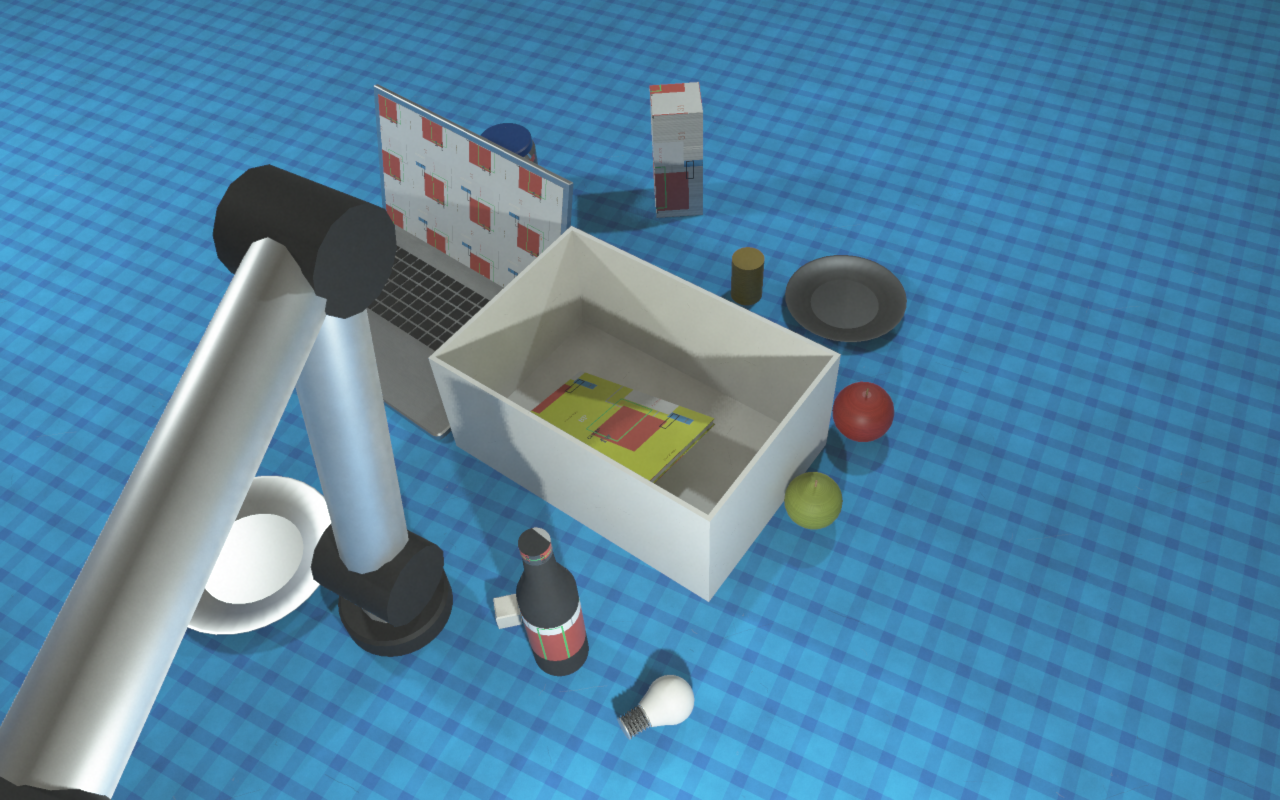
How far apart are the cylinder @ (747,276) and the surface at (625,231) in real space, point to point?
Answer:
0.24 metres.
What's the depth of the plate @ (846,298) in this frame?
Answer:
1.41 metres.
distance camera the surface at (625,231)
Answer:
1.52 metres.
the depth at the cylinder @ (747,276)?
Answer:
1.37 metres.
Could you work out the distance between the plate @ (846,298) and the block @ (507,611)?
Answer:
0.64 metres.
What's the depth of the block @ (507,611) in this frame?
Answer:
1.12 metres.
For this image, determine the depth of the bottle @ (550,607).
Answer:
0.98 metres.
